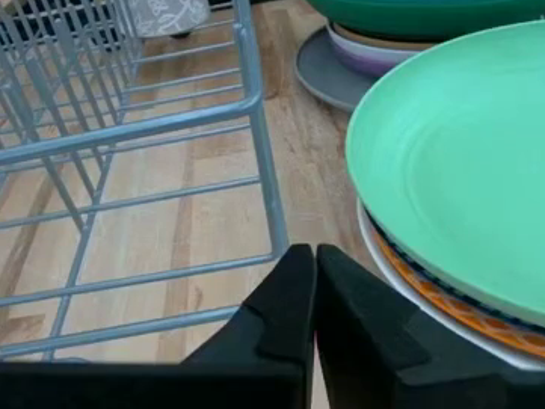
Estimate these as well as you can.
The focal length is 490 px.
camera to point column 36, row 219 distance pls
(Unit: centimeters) 34.3 centimeters
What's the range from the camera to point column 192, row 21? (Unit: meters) 0.526 meters
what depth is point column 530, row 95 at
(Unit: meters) 0.334 meters
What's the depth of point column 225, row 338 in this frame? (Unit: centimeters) 6.6 centimeters
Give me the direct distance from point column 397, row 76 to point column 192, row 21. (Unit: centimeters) 29.0 centimeters
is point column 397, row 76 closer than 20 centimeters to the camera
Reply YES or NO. NO
